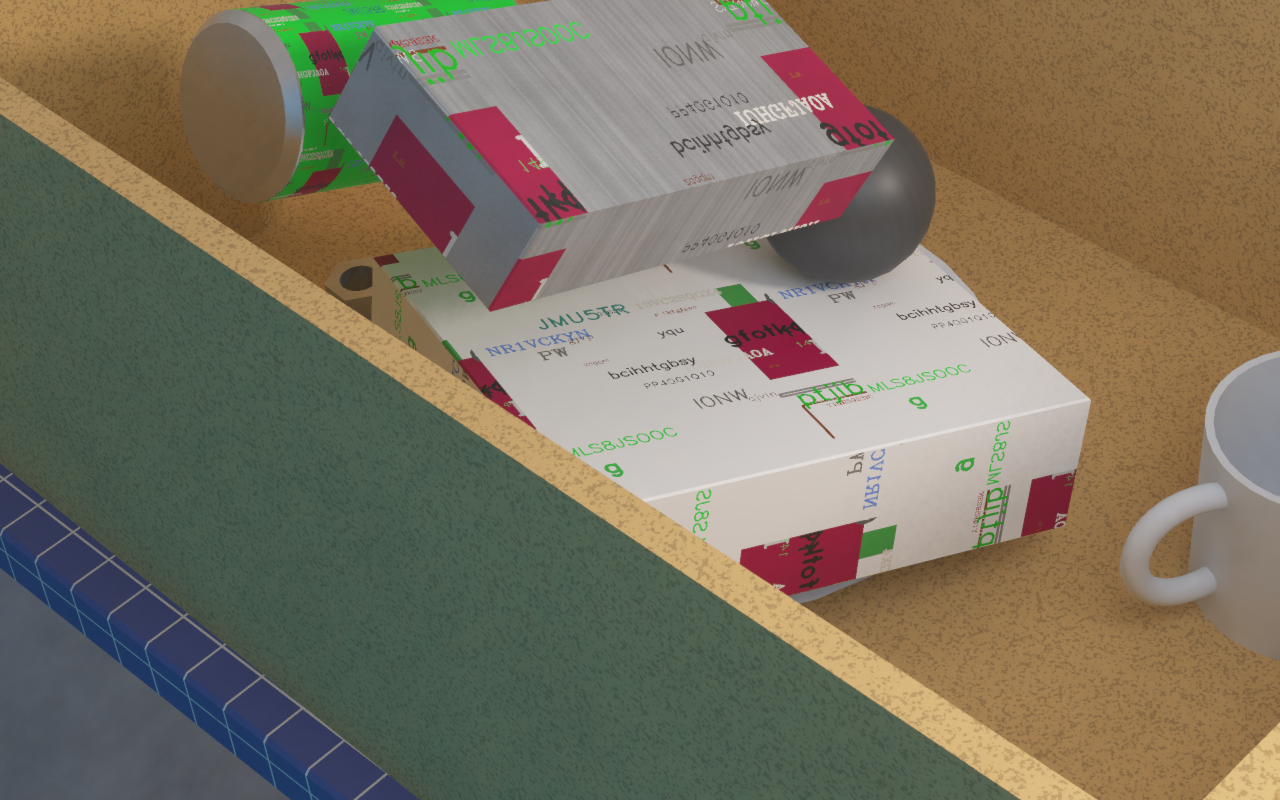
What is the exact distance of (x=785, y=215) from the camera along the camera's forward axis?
880 millimetres

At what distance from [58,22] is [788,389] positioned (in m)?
0.329

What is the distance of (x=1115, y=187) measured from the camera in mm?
1058

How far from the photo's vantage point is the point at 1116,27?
3.307ft

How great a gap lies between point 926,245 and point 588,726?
393 mm

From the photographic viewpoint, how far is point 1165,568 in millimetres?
950

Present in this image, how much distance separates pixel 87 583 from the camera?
3.235 feet

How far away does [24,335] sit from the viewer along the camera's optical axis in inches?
36.84

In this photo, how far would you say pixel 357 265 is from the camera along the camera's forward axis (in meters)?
1.088

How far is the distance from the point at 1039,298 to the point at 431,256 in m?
0.268

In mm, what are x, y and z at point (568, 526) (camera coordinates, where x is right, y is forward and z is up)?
(-20, 702, -35)

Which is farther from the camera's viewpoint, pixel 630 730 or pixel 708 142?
pixel 708 142

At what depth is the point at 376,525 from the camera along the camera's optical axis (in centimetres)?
79.7

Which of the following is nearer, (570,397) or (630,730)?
(630,730)

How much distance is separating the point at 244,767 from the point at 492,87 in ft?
3.146

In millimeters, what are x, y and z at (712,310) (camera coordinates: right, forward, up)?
(26, 935, 33)

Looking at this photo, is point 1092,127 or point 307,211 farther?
point 307,211
